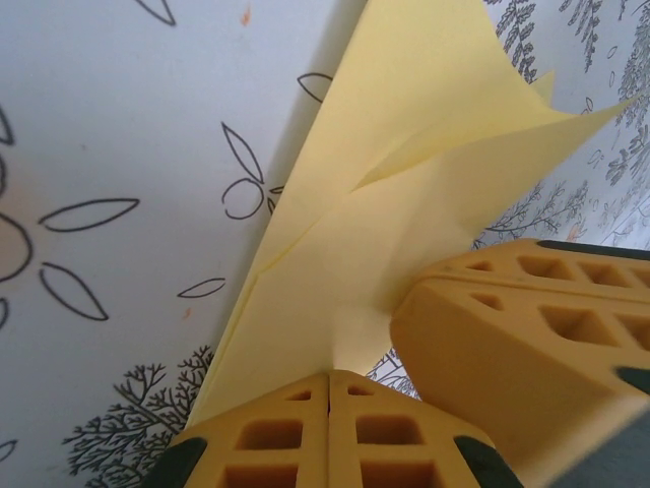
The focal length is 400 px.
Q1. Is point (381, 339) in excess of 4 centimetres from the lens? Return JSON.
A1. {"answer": true}

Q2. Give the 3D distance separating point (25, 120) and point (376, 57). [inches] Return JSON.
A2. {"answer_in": 1.9}

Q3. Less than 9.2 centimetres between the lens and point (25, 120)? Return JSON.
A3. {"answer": true}

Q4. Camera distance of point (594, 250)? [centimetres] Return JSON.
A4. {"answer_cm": 9.4}

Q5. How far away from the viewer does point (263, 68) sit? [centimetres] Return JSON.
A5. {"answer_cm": 5.4}

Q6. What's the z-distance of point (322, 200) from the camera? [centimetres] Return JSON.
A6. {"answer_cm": 6.8}

